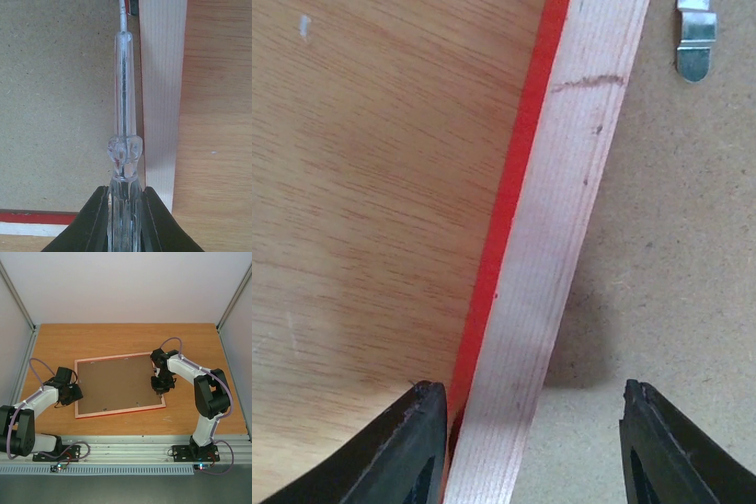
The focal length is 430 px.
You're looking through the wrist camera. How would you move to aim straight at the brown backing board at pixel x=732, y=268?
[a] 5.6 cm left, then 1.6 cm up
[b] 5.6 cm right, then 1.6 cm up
[b]
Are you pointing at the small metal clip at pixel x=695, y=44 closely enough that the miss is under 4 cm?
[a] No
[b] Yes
[a]
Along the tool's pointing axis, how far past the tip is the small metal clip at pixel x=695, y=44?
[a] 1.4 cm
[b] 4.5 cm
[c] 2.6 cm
[b]
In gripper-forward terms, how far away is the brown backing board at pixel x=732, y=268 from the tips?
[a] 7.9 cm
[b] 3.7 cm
[b]
